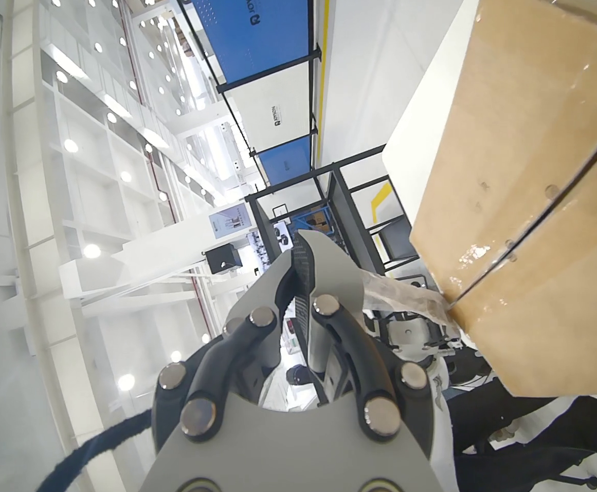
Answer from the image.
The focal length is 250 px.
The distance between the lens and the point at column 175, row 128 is 5.24 m.
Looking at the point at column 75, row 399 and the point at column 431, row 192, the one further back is the point at column 75, row 399.
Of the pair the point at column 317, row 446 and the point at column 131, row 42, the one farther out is the point at column 131, row 42.
